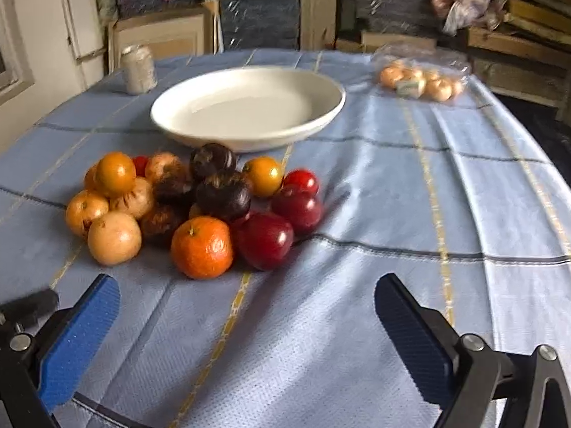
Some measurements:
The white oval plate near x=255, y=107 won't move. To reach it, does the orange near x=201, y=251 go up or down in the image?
up
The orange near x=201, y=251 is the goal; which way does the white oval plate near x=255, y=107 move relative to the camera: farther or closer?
closer
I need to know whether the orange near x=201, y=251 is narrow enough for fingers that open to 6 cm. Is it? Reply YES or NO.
YES
